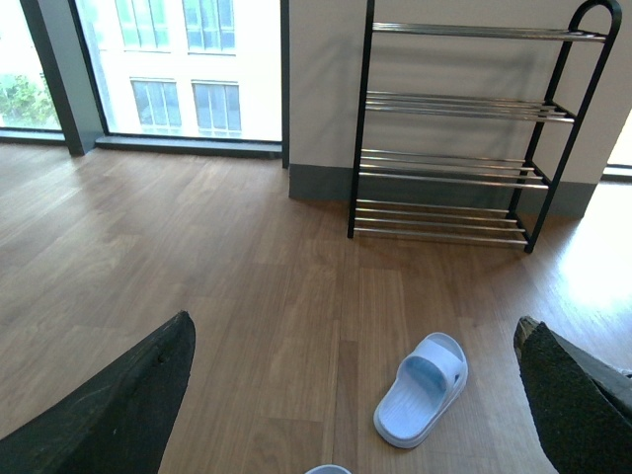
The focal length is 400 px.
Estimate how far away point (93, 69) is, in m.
1.581
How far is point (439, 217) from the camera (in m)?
1.185
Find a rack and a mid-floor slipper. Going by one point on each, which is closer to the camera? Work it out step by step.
Rack: pixel (371, 216), depth ≈ 118.1 cm
Mid-floor slipper: pixel (431, 379), depth ≈ 64.9 cm
Compare the depths: 64.9 < 118.1
Closer: mid-floor slipper
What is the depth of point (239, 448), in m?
0.600
